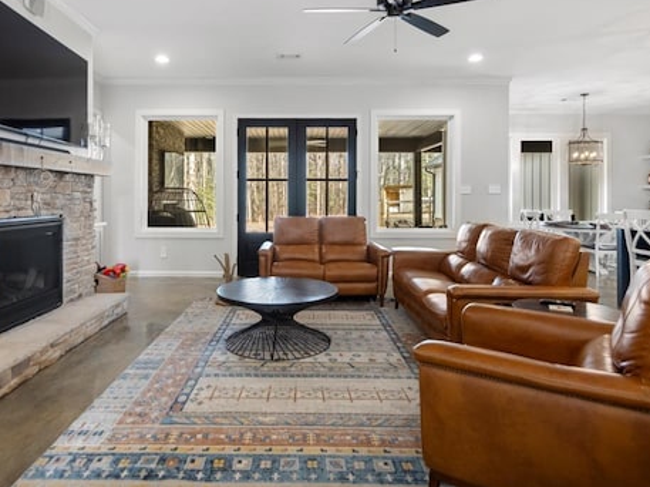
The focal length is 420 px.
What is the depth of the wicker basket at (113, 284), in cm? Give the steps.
Edges: (96, 283), (126, 284)
Real size ≈ 31.0 cm
Apparent size = √((126 - 96)² + (284 - 283)²) = 30 px
Distance = focal length · real size / apparent size = 420 · 31.0 / 30 = 434.0 cm
